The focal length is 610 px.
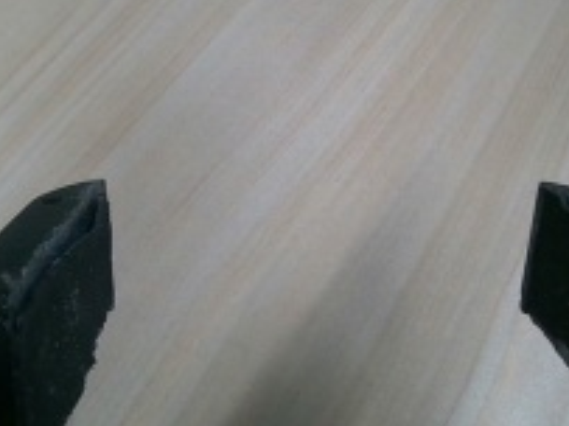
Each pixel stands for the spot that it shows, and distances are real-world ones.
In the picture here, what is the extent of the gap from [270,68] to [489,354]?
0.097 m

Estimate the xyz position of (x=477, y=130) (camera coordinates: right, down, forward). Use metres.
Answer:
(0.055, -0.024, 0.174)

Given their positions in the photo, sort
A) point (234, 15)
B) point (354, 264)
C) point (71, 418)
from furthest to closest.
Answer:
point (234, 15) > point (354, 264) > point (71, 418)

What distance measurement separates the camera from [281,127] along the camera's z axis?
6.63 inches

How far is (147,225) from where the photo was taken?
0.503ft

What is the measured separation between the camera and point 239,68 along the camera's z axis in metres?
0.175

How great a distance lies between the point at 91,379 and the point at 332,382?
0.055 m

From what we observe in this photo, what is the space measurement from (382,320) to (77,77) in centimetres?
10.6

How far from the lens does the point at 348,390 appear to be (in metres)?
0.143

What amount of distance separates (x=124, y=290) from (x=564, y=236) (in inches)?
3.89

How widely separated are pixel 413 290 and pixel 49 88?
11.2 centimetres

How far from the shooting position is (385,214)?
161 millimetres

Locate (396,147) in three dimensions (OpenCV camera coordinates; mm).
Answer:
(31, -18, 170)

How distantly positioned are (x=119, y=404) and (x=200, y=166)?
2.45 inches

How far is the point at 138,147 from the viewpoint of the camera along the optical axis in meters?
0.162

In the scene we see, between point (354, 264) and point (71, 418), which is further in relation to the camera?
point (354, 264)

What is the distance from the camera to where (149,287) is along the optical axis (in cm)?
14.7

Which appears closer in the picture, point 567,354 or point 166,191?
point 567,354

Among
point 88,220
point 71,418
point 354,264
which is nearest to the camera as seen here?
point 88,220

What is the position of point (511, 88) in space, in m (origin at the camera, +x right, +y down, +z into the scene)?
(0.068, -0.037, 0.182)

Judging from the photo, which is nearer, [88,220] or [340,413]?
[88,220]

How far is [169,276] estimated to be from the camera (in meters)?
0.149

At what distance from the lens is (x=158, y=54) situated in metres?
0.174
